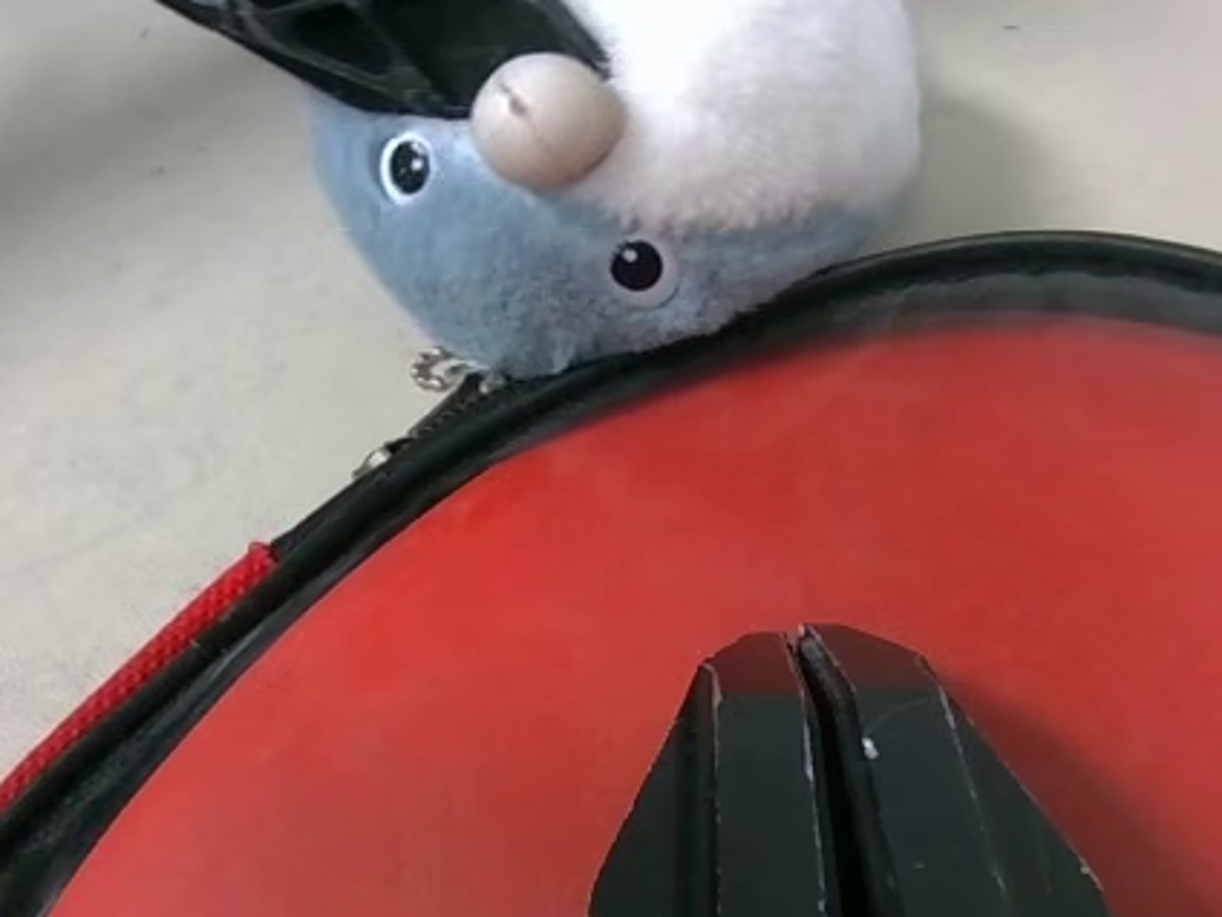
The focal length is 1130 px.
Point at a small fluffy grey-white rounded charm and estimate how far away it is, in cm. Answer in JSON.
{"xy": [549, 119], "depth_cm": 11.7}
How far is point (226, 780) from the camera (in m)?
0.11
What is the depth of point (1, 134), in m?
0.21
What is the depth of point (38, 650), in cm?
14.3
